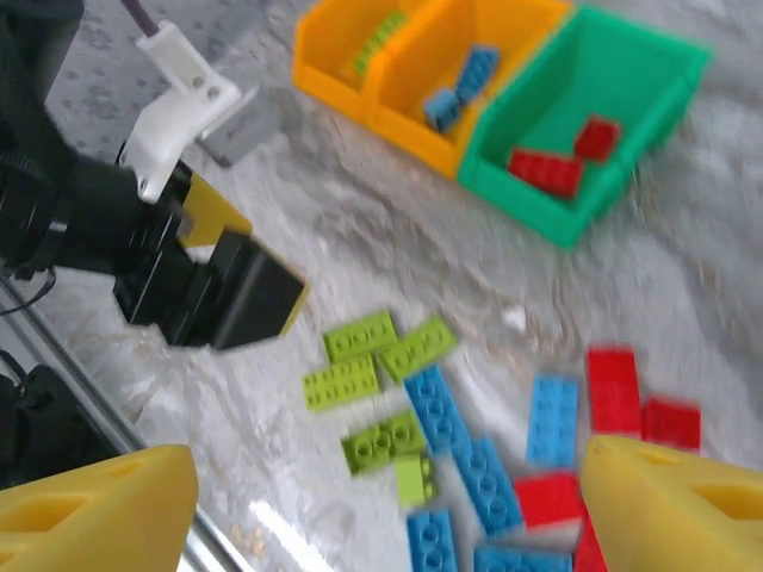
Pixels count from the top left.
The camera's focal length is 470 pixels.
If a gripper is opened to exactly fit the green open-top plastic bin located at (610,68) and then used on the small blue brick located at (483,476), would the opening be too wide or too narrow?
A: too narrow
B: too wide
B
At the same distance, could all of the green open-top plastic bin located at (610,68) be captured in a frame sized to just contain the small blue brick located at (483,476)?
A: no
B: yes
A
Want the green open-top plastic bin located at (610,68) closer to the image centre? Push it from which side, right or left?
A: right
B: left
A
